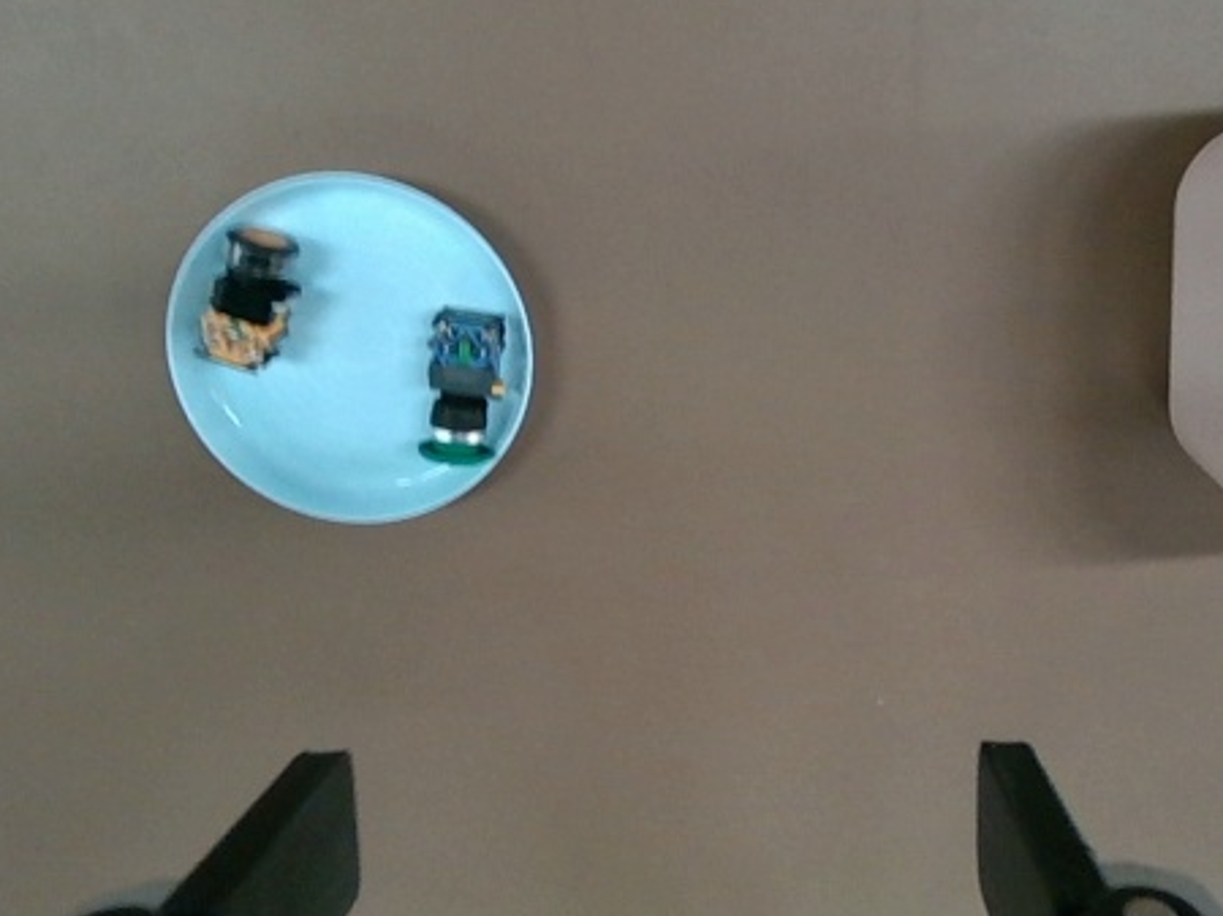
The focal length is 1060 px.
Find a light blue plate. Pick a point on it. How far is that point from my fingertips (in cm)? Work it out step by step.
Where the fingertips would meet: pixel (673, 766), depth ~ 16.4 cm
Light blue plate: pixel (324, 430), depth ~ 56.0 cm
Forward = object depth - fingertip depth = 56.0 - 16.4 = 39.6 cm
Right of the fingertips ~ -21.1 cm
Down from the fingertips ~ -2.9 cm
Total distance = sqrt(forward**2 + right**2 + down**2) = sqrt(39.6**2 + (-21.1)**2 + (-2.9)**2) = 45.0 cm
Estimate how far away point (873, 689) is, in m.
0.62
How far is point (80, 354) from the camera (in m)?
0.55
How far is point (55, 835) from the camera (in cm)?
61.6
